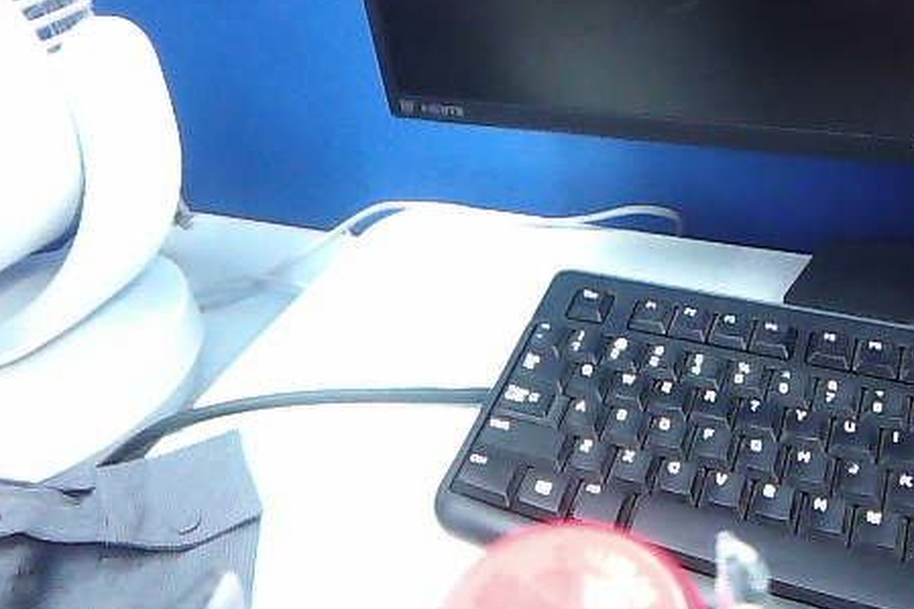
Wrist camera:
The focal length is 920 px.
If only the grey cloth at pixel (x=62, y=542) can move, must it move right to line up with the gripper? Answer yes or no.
Yes.

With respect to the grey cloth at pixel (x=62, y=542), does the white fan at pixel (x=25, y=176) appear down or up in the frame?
Up.

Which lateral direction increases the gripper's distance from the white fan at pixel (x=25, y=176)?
Right.

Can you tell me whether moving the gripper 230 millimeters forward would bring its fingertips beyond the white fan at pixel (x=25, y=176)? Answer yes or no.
No.

